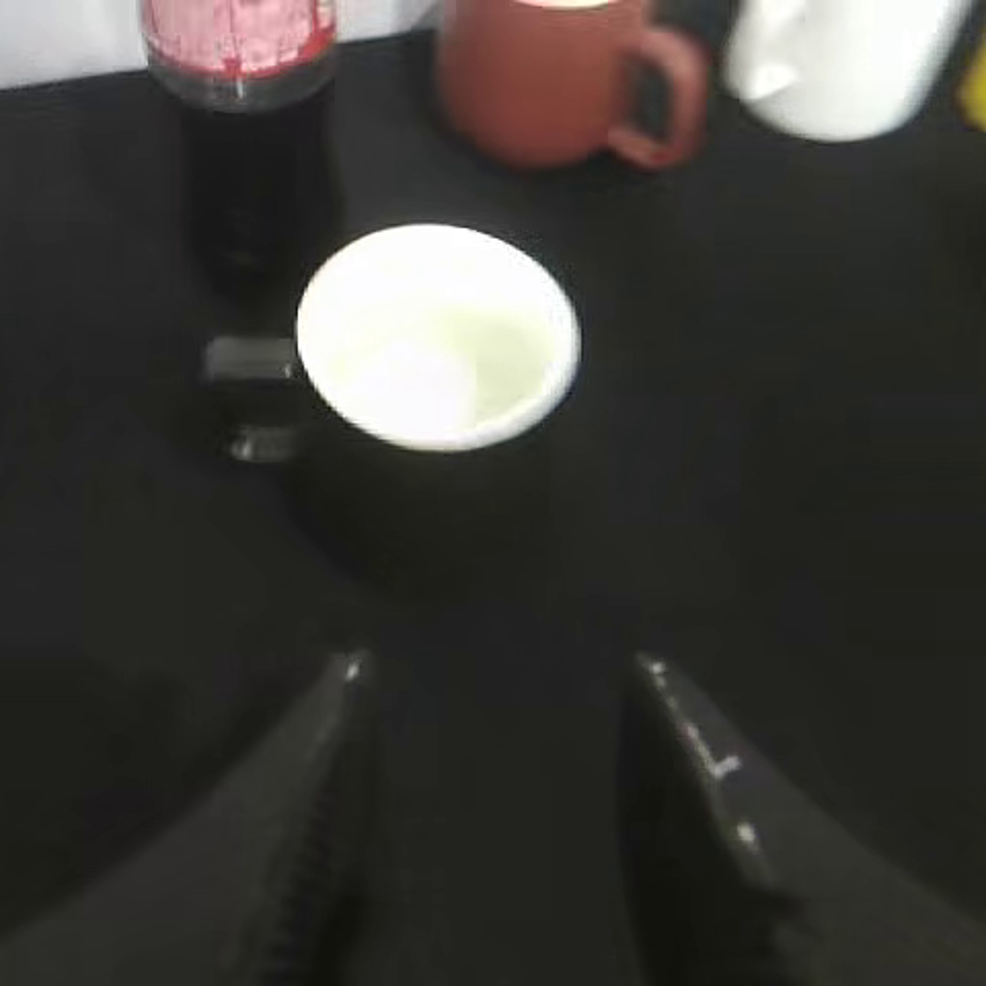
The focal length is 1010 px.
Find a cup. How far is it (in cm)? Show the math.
Pixel: (539, 72)
Edge pixels: (440, 84), (707, 84)
Size in the image = 707 - 440 = 267 px
True size ≈ 11.0 cm
Depth = focal length * true size / size in the image = 1010 * 11.0 / 267 = 41.6 cm
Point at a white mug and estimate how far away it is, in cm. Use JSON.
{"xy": [826, 70], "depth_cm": 44.9}
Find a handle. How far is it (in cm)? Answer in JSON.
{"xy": [678, 60], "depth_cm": 39.2}
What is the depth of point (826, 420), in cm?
38.0
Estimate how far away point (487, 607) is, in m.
0.330
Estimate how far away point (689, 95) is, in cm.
40.2
